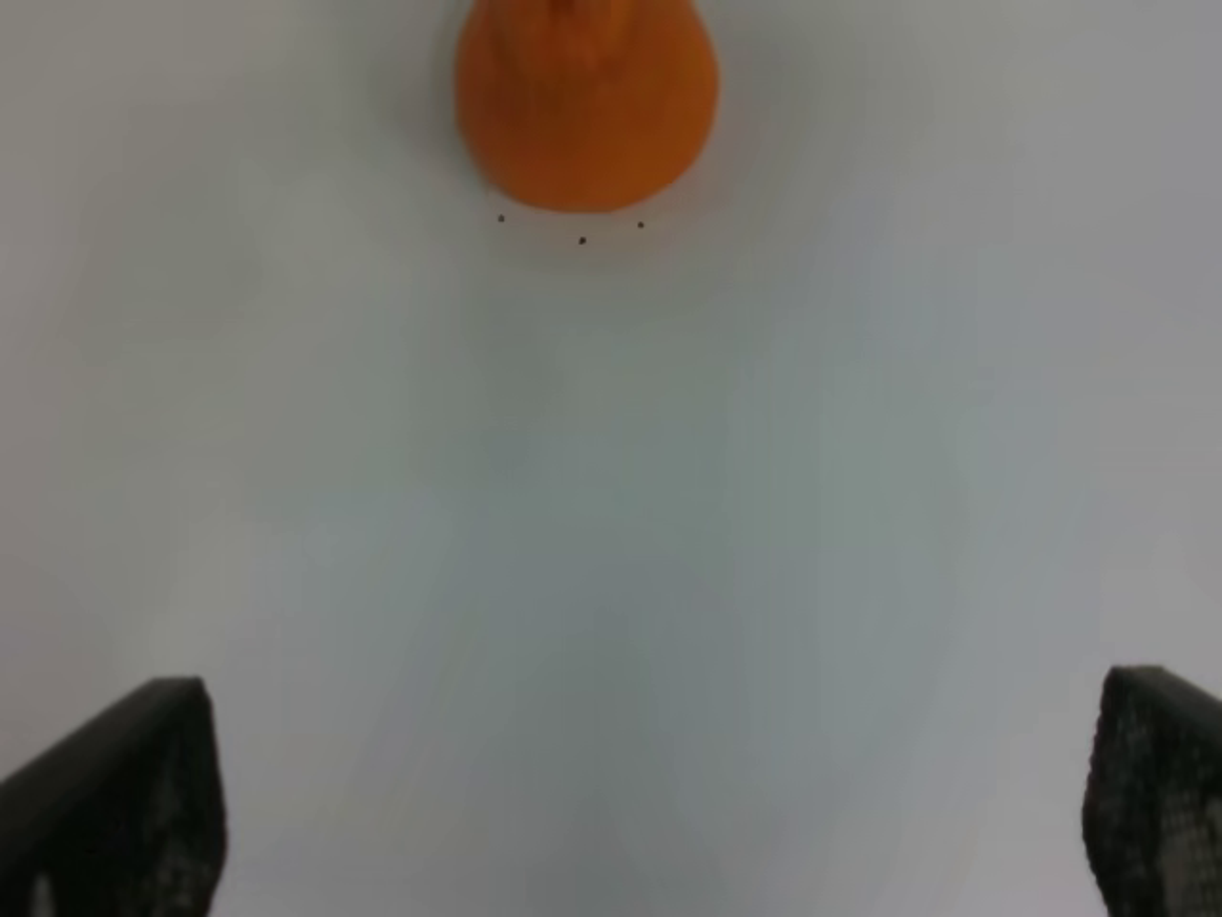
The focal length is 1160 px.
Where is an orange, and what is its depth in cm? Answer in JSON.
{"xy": [583, 96], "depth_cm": 35.0}
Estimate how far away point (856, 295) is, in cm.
40.3
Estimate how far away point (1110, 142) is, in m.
0.42
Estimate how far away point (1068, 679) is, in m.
0.36
